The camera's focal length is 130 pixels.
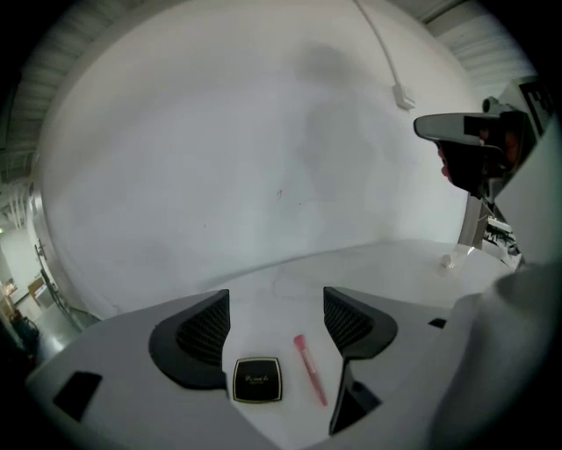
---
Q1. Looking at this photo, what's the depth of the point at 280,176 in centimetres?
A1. 36.8 cm

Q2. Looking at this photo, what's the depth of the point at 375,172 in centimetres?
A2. 38.2 cm

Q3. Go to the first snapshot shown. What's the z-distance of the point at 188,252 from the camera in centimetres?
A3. 41.9 cm

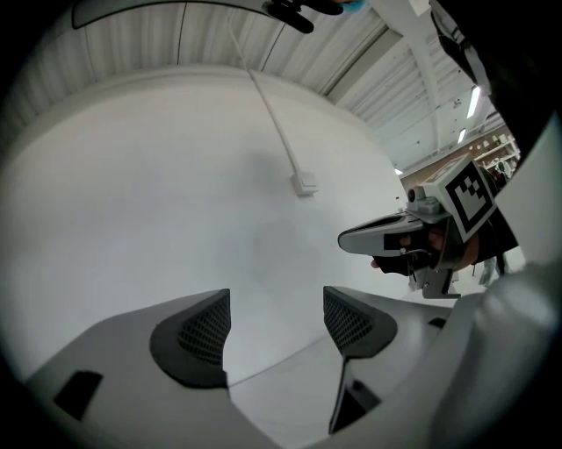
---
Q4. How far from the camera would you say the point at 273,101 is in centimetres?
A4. 66.3 cm

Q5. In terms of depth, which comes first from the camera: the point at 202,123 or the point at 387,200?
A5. The point at 202,123

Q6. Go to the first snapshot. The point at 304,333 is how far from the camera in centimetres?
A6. 21.5 cm

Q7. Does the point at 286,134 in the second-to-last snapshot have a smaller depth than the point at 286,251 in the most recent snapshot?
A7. Yep

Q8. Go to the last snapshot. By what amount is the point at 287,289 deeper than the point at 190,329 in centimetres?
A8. 35.7 cm

